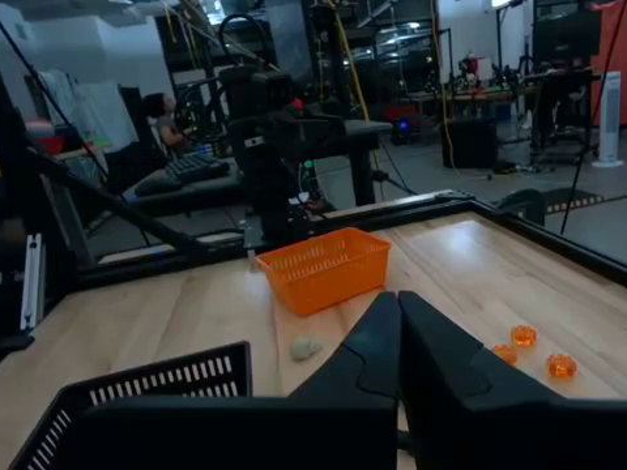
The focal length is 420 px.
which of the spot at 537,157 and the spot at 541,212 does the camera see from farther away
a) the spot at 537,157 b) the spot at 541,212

a

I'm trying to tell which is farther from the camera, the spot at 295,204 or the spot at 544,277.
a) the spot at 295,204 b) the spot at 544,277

a

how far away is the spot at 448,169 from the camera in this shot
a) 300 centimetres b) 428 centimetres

b

